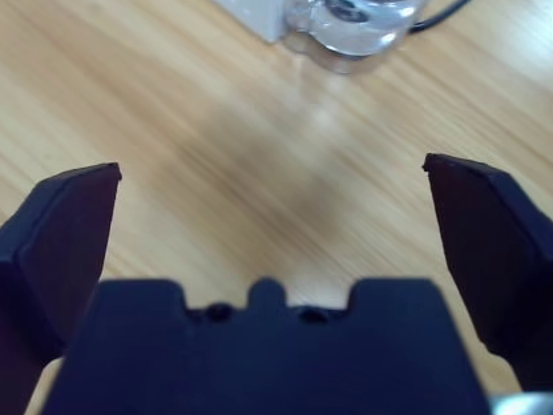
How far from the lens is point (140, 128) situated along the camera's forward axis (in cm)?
25.8

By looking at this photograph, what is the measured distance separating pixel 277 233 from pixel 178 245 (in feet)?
0.206

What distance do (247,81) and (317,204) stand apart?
0.313ft

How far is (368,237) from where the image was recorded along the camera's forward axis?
0.253 meters

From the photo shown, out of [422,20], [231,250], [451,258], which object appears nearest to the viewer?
[451,258]

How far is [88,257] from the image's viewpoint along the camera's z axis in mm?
97

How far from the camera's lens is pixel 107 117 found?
259 millimetres

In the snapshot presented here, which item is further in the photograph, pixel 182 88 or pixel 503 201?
pixel 182 88

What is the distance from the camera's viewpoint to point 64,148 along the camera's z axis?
255 millimetres

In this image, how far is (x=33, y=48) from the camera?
0.864 ft

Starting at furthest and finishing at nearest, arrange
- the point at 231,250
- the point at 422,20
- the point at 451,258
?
the point at 422,20 > the point at 231,250 > the point at 451,258

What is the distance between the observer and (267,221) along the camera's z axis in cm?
25.3

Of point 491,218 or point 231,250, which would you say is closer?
point 491,218

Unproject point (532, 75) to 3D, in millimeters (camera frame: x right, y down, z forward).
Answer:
(174, -90, 269)

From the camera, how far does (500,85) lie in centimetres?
26.7

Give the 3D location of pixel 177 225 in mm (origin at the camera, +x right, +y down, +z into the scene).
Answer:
(-63, 11, 251)

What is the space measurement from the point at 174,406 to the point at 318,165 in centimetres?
22.3

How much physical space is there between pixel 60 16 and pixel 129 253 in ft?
0.575

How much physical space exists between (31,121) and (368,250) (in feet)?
0.781

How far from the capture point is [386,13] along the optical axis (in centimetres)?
20.5

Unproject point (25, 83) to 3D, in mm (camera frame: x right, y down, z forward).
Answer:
(-171, -85, 260)

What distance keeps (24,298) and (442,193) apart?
0.340ft

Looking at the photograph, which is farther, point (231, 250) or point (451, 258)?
point (231, 250)
